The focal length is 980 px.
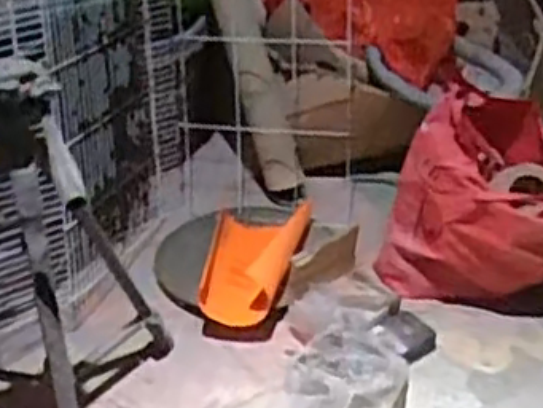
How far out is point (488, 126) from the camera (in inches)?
54.44

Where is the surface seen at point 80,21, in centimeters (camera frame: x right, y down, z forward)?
(-26.5, -25.2, 133.7)

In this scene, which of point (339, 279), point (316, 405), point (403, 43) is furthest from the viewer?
point (403, 43)

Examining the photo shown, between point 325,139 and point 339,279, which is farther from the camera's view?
point 325,139

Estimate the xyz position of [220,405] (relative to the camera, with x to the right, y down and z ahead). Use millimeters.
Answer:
(-68, 268, 1316)

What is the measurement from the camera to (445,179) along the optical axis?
1.33 metres

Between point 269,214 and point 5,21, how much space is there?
633mm

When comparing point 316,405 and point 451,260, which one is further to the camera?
point 451,260

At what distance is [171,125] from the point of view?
1562mm

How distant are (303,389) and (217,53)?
56.1 cm

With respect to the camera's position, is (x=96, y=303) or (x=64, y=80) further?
(x=96, y=303)

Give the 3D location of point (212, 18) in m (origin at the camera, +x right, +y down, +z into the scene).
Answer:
(-0.094, -0.297, 1.550)

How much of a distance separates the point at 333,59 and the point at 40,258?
0.66m

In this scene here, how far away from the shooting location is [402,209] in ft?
4.61

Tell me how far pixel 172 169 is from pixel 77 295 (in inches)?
11.63

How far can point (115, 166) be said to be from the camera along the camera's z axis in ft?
4.61

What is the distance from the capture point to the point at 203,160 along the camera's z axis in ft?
5.41

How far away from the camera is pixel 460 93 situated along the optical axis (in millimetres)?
1357

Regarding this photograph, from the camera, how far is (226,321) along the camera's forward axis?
1.41m

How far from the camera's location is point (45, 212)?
1.04m

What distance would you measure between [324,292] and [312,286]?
3.3 centimetres

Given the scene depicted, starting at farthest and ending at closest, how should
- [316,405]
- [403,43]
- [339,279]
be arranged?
[403,43]
[339,279]
[316,405]

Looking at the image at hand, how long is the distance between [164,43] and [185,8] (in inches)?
2.67
